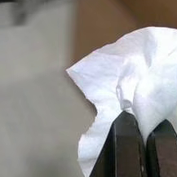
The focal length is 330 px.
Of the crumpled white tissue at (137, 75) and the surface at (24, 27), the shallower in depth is the crumpled white tissue at (137, 75).
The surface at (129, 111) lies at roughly 3.7 in from the camera.
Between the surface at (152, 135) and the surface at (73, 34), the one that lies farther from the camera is the surface at (73, 34).
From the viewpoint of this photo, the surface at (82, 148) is 4.8 in away.
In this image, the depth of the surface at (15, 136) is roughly 33.8 in.
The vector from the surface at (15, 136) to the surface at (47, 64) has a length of 9.0 in.
